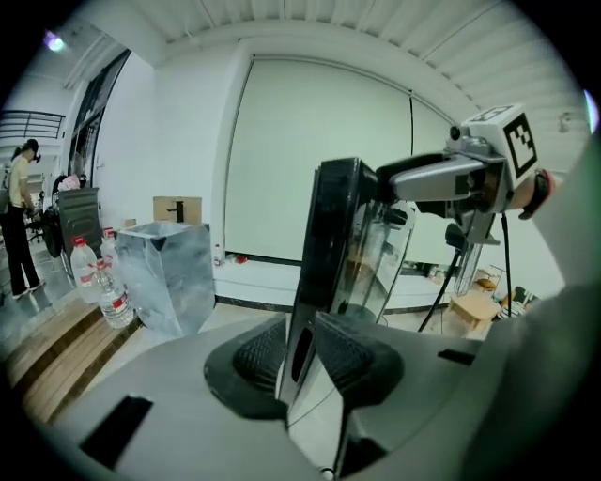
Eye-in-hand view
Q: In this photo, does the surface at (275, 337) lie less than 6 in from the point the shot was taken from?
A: Yes.
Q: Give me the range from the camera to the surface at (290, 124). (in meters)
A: About 1.056 m.
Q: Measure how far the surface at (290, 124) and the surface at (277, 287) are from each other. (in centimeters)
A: Straight line: 149.8 cm.
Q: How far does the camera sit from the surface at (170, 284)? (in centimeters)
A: Close to 63.6 cm.
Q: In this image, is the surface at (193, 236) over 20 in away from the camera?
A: Yes.
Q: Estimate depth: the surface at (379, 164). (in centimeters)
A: 117.0 cm, roughly.
